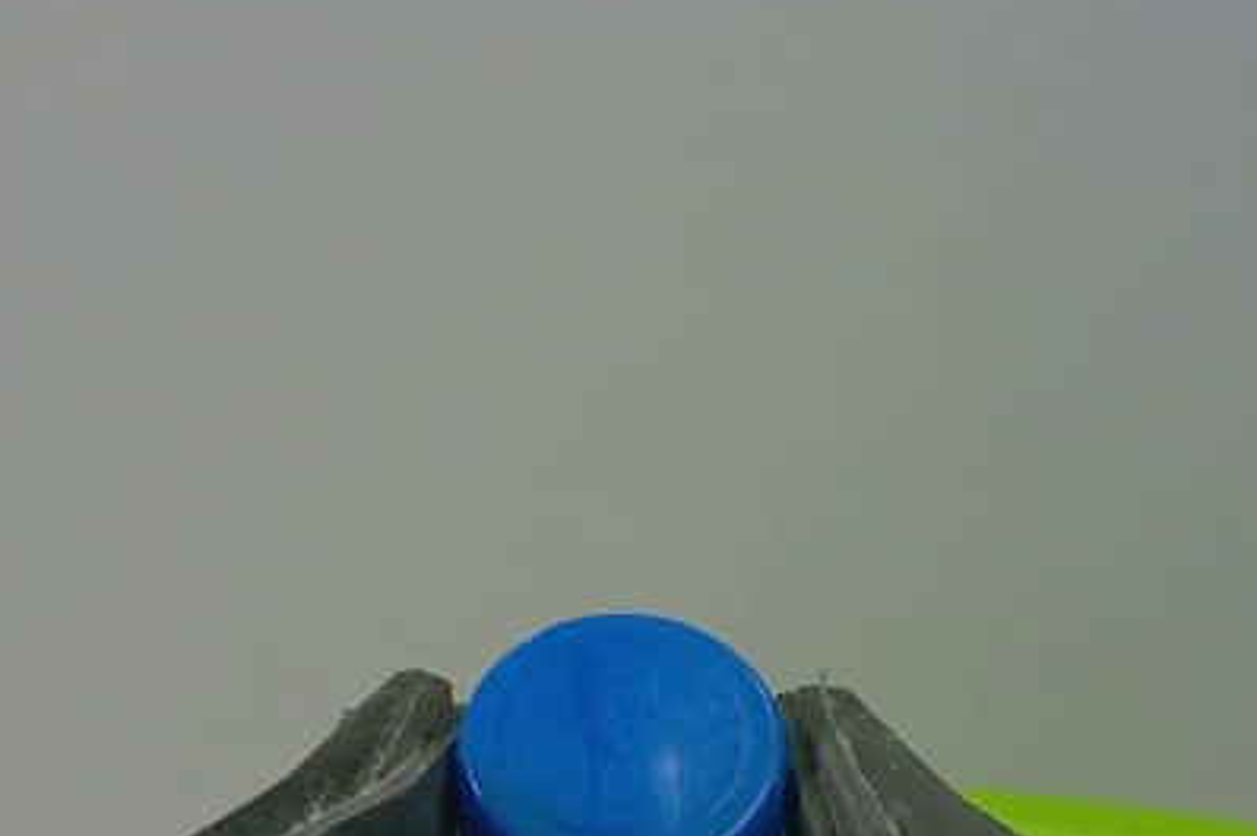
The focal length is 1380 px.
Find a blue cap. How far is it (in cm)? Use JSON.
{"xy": [625, 739], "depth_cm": 12.2}
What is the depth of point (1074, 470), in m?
0.53
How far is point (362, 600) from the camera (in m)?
0.55
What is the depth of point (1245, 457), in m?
0.53
